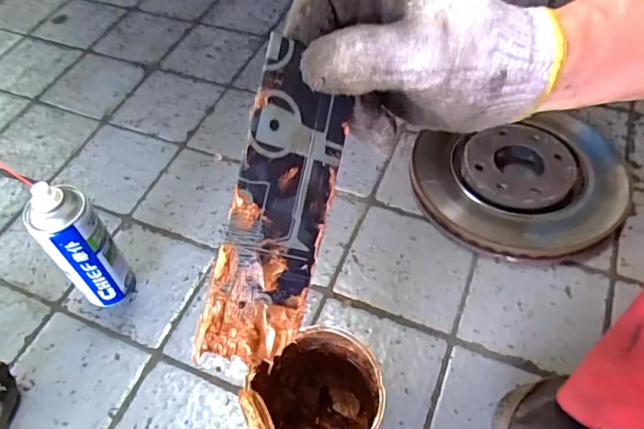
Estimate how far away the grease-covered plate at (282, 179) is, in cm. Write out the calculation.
Endpoints: (301, 43), (225, 358)
Real size ≈ 16.8 cm
Size in the image = √((301 − 225)² + (358 − 43)²) = 324 px
Focal length ≈ 470 px
Depth = focal length × real size ÷ size in the image = 470 × 16.8 ÷ 324 = 24.4 cm
